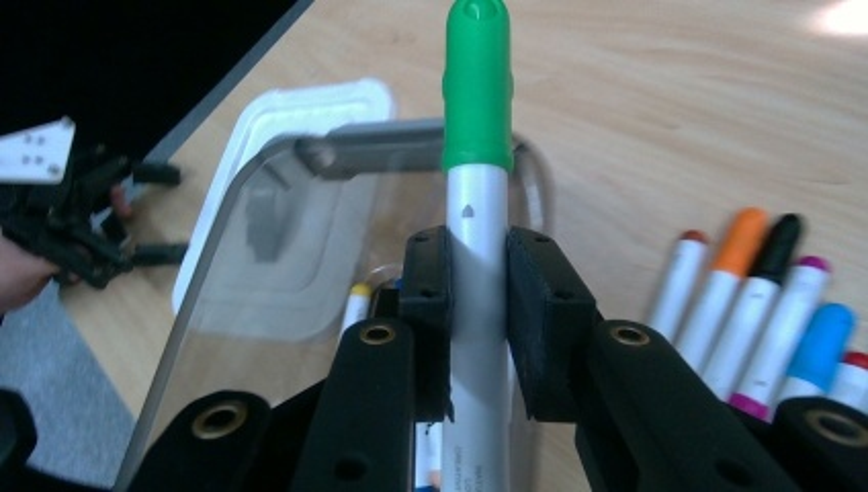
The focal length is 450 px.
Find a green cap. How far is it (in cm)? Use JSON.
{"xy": [478, 76], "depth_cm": 11.1}
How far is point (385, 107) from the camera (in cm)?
39.6
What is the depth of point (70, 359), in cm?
130.8
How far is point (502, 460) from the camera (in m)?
0.094
